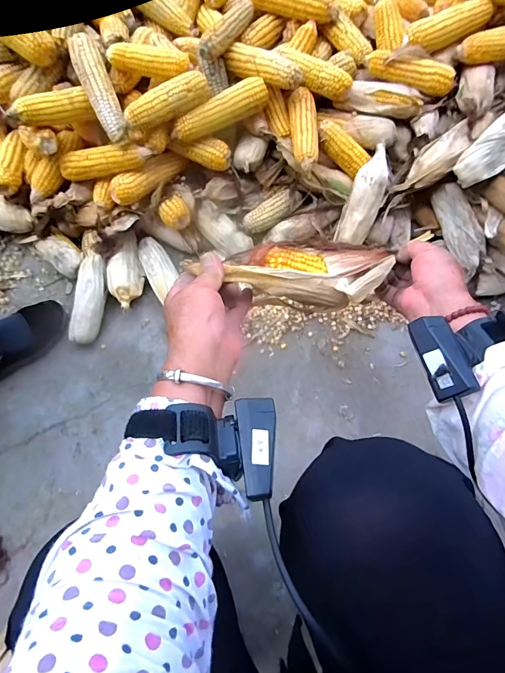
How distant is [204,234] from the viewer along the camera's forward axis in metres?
0.799

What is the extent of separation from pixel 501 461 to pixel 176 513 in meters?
0.233

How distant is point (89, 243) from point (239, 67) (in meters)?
0.441

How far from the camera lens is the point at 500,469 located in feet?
0.930

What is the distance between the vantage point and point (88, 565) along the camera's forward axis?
21.1cm

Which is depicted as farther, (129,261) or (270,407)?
(129,261)

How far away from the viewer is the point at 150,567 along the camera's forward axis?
214 mm

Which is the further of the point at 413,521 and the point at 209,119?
the point at 209,119

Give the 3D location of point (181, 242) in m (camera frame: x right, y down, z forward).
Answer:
(-0.149, -0.196, 0.819)

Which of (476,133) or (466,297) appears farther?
(476,133)

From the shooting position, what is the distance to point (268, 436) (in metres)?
0.280

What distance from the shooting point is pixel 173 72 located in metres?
0.682

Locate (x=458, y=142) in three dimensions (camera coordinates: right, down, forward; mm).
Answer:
(369, -348, 707)

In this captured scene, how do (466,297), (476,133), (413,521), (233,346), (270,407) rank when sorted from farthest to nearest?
(476,133) → (466,297) → (233,346) → (270,407) → (413,521)

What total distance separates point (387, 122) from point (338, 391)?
1.682ft

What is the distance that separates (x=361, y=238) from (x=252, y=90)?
0.327m

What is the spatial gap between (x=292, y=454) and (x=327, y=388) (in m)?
0.140

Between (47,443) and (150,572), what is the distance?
57.9 centimetres

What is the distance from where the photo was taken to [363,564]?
0.823 feet

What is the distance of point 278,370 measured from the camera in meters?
0.760

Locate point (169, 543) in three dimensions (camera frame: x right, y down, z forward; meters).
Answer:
(-0.047, 0.117, 0.222)

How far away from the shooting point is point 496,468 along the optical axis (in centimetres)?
29.0

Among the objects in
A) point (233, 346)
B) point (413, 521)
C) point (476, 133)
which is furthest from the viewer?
point (476, 133)
